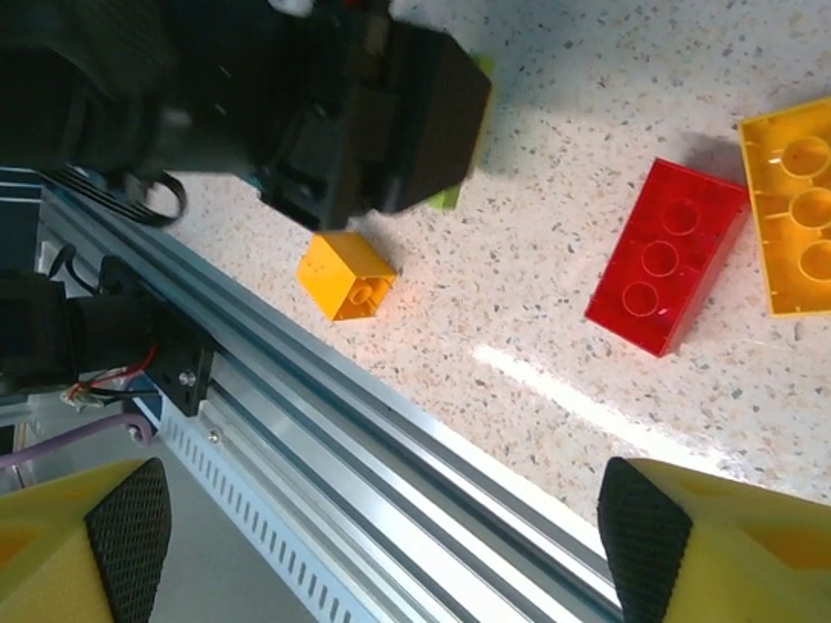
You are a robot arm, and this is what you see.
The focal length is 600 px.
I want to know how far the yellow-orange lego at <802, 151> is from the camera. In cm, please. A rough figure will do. 18 centimetres
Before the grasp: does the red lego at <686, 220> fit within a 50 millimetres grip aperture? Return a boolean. true
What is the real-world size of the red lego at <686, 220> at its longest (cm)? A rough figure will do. 6 centimetres
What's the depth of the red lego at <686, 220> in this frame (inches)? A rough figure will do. 8 inches
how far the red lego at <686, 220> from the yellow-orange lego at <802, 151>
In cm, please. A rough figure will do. 4 centimetres
